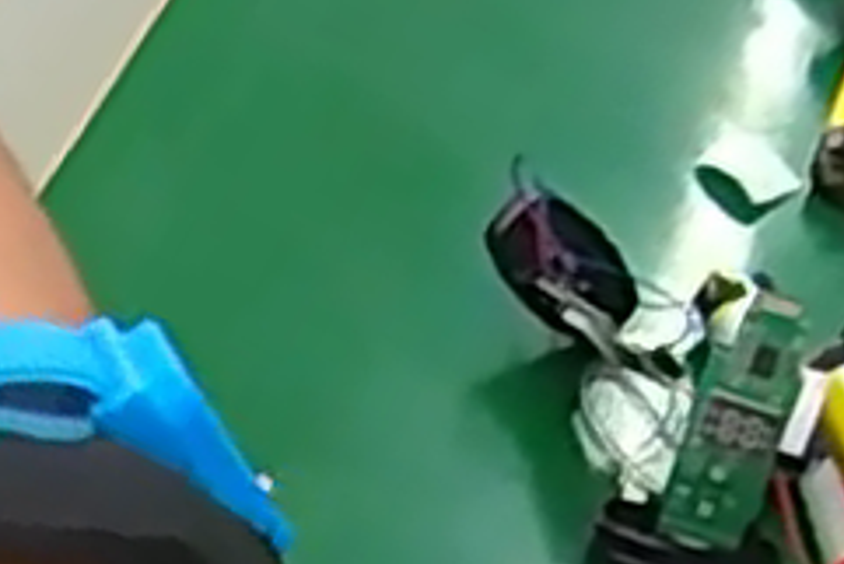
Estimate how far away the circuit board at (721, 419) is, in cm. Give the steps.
Opposite edges: (775, 290), (697, 551)
Real size ≈ 4.4 cm
Size in pixels = √((775 − 697)² + (551 − 290)²) = 272 px
Focal length ≈ 2020 px
Depth = focal length × real size ÷ size in pixels = 2020 × 4.4 ÷ 272 = 32.7 cm
